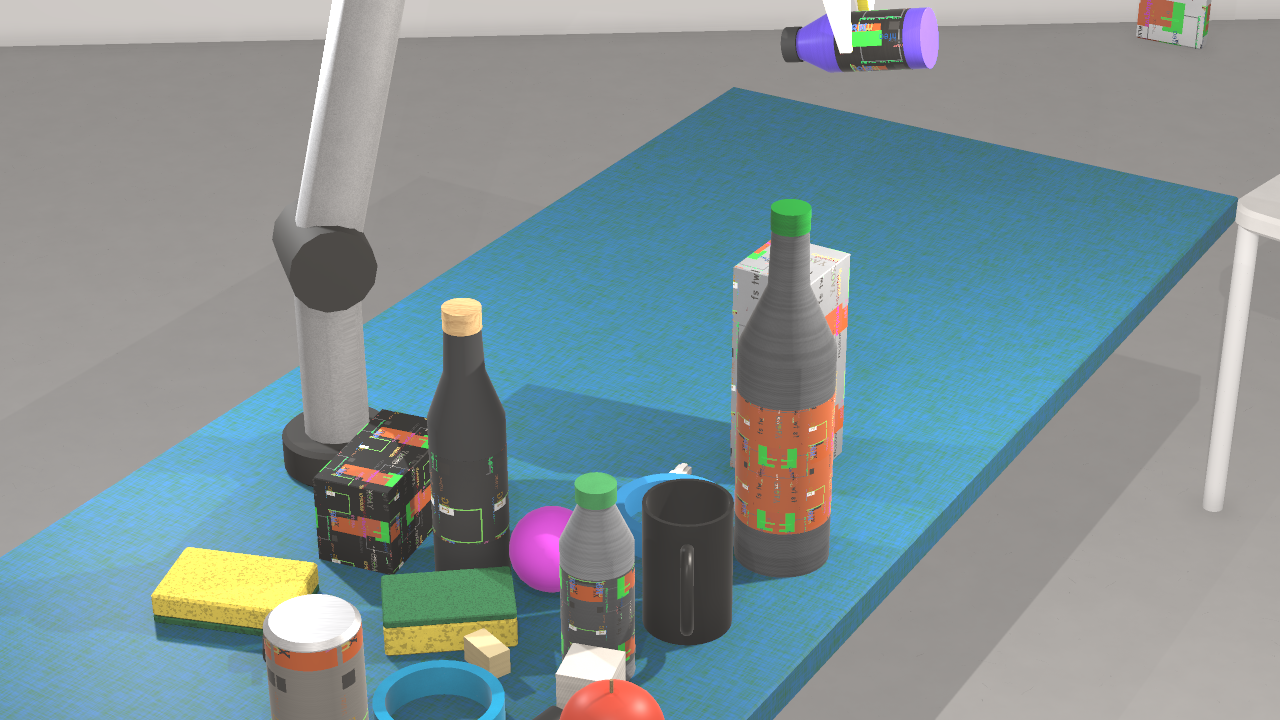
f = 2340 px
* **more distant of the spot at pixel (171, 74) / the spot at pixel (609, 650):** the spot at pixel (171, 74)
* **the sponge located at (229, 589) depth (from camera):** 1.78 meters
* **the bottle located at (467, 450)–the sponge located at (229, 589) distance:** 0.21 meters
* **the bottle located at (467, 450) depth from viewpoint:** 1.76 meters
